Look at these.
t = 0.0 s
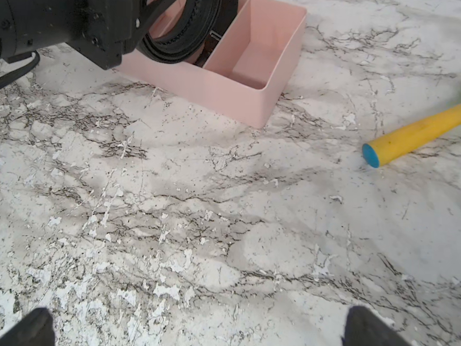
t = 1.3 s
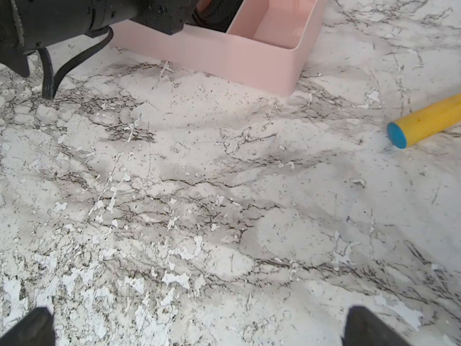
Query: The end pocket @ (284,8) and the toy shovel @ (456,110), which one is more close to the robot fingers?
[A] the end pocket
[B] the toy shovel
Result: B
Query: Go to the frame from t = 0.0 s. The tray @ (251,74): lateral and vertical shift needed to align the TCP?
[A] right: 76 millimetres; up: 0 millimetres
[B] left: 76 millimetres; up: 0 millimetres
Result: A
